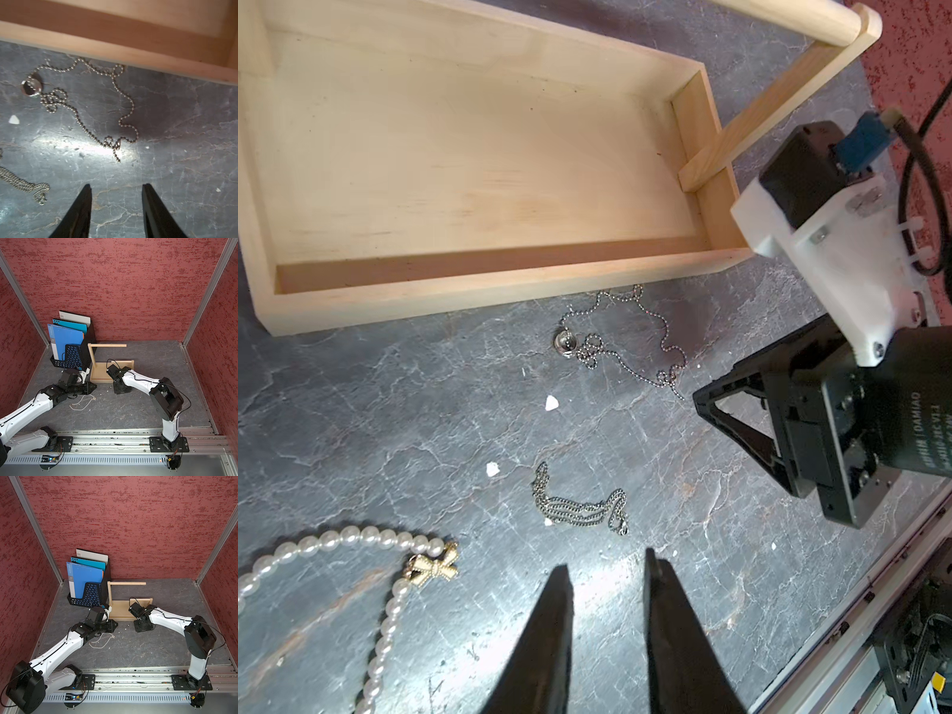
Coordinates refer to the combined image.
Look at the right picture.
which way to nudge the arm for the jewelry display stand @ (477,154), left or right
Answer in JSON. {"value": "left"}
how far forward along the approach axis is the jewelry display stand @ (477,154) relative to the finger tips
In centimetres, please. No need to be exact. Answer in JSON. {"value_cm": 21}
